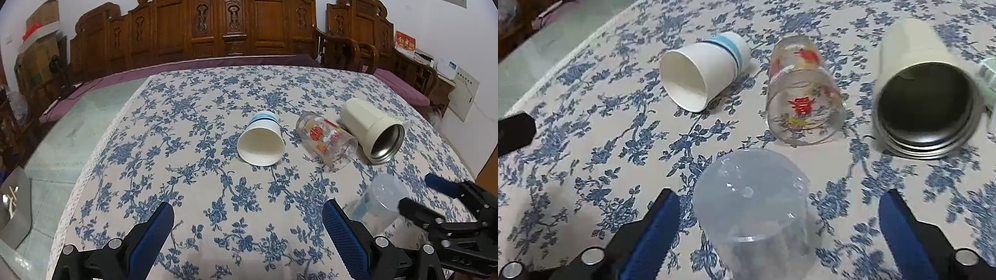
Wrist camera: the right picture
**What width must the gripper clear to close on the paper cup at (704, 74), in cm?**
About 5.9 cm

**Give me the longest visible dimension of the paper cup at (704, 74). Report lengths in cm.**
About 10.3 cm

**Give me the depth of the paper cup at (704, 74). Report lengths in cm.**
About 28.2 cm

